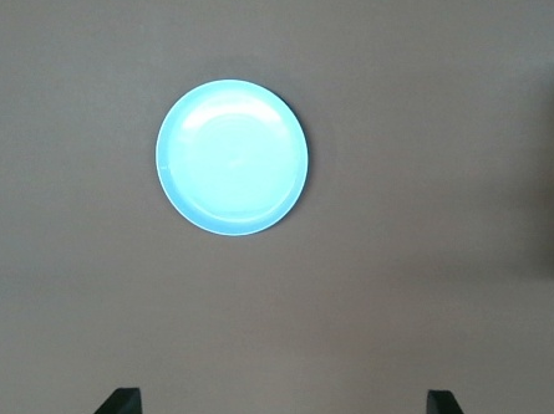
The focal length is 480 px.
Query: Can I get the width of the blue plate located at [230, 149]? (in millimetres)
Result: 185mm
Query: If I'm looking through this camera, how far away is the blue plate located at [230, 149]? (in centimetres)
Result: 59.1cm
